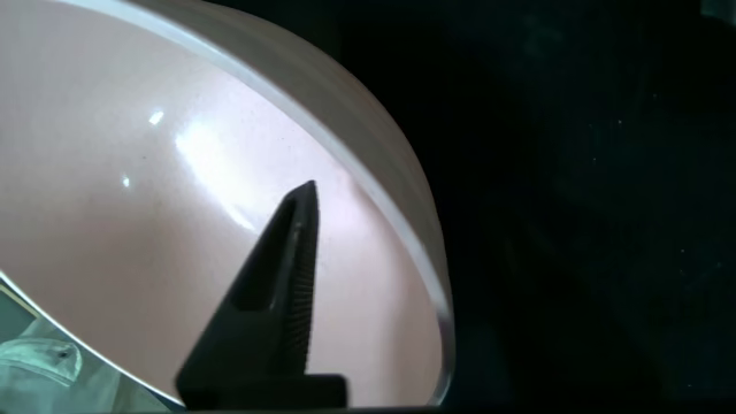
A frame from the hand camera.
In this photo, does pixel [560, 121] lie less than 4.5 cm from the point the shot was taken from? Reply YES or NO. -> NO
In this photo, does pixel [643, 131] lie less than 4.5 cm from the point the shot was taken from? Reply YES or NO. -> NO
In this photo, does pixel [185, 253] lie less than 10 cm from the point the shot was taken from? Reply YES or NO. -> NO
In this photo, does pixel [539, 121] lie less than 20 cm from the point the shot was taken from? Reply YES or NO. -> YES
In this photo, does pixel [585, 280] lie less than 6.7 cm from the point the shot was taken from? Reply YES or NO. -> NO
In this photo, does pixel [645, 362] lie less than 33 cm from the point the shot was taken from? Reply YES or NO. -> YES
